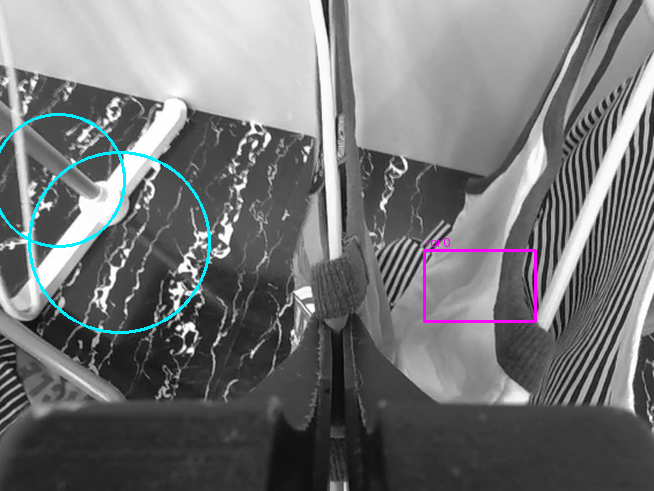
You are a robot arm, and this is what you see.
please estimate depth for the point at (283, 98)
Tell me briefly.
It's 613 millimetres away.
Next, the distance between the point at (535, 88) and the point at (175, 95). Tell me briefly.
Close to 502 millimetres.
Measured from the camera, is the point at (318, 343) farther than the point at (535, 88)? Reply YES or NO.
NO
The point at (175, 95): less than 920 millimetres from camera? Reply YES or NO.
YES
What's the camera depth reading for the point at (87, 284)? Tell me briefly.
It's roughly 617 millimetres from the lens.
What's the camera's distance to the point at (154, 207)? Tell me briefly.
Around 652 millimetres.
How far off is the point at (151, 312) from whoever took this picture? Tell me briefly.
About 594 millimetres.
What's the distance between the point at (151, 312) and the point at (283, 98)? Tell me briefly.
Around 330 millimetres, point to point.
